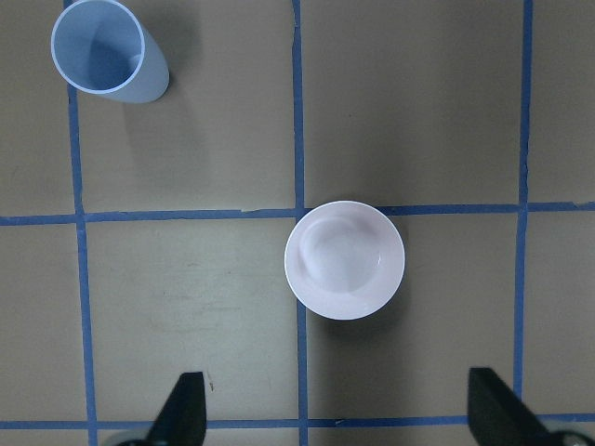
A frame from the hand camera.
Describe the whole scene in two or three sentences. A grey-brown surface is divided into a grid by blue lines. A pale, round dish sits near the middle, and a light blue cup stands at the upper left. Two dark gripper fingers reach in from the bottom edge.
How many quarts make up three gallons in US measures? 12 quarts
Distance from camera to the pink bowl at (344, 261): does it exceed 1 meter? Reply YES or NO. NO.
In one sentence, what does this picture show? It shows a robot gripper's view down onto a surface marked with blue lines, with a pale round dish and a blue cup on it.
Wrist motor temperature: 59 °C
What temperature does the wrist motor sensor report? The wrist motor is at 59 °C.
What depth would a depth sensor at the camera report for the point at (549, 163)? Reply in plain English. The point at (549, 163) sits about 0.460 meters away.
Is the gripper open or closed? The gripper is open.
